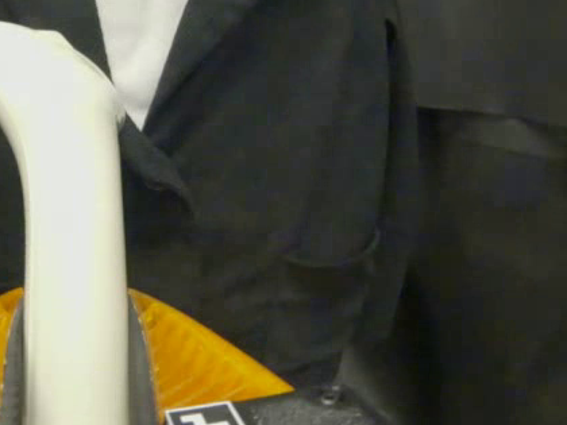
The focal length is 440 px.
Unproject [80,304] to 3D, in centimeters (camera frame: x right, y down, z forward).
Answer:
(-5.0, 3.0, 10.5)

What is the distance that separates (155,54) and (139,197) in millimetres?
100

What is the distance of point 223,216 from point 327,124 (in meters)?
0.100

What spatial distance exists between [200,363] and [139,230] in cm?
17.3

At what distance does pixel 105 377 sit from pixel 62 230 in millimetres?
49

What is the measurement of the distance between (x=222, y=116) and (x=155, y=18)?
8.1cm

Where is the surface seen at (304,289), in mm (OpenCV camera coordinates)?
(20, 66, 330)

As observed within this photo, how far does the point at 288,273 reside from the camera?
0.320 metres

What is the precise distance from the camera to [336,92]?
29.6cm

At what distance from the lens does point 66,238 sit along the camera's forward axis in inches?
4.28

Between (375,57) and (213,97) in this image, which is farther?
(375,57)

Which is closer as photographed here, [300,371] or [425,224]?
[300,371]

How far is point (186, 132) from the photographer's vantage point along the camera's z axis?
0.257 meters

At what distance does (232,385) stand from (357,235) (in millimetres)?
248

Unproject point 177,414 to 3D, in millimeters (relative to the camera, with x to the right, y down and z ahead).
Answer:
(-15, 47, 78)

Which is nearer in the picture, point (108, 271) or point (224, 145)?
point (108, 271)

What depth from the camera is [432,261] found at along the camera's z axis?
0.656m

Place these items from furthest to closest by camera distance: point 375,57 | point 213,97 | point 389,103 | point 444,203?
point 444,203 → point 389,103 → point 375,57 → point 213,97

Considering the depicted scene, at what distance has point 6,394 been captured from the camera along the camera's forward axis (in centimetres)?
7.5

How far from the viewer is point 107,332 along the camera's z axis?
0.347ft

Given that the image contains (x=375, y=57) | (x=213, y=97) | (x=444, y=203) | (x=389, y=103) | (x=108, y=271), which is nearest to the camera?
(x=108, y=271)

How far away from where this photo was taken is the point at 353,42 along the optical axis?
291 mm

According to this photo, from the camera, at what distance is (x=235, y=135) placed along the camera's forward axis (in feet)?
0.894
